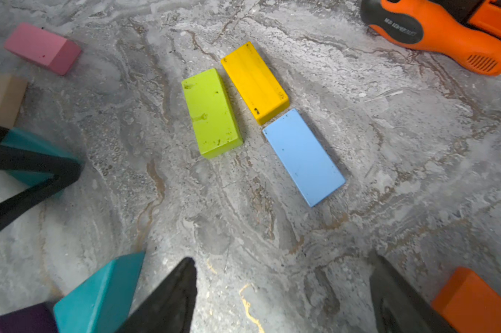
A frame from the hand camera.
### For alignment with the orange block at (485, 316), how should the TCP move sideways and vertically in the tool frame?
right: 107 mm; down: 54 mm

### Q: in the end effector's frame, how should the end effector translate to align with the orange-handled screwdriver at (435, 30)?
right: 106 mm; up: 70 mm

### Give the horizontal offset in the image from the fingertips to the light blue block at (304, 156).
right: 12 mm

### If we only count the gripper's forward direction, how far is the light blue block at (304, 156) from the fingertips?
approx. 80 mm

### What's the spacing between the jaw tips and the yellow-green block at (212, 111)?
approx. 122 mm

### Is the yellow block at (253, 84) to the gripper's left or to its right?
left

